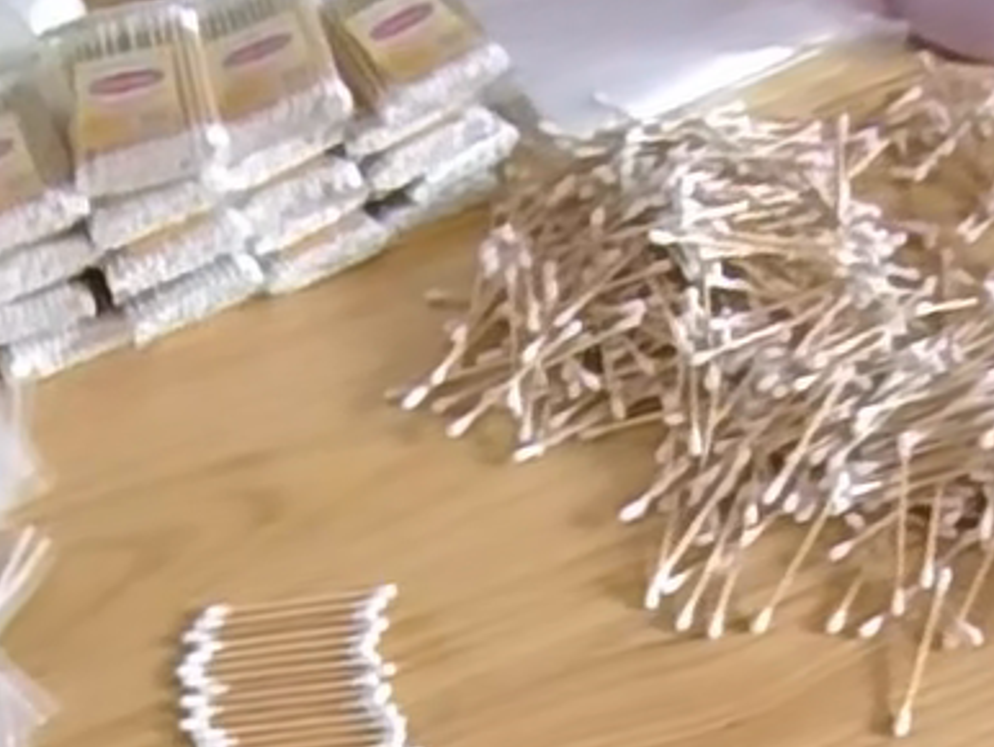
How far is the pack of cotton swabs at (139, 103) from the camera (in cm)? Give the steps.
Edge pixels: (139, 4), (138, 196)
Actual span ≈ 7.4 cm
Span in the image = √((139 − 138)² + (196 − 4)²) = 192 px
Focal length ≈ 1740 px
Depth = focal length × actual span / span in the image = 1740 × 7.4 / 192 = 67.1 cm
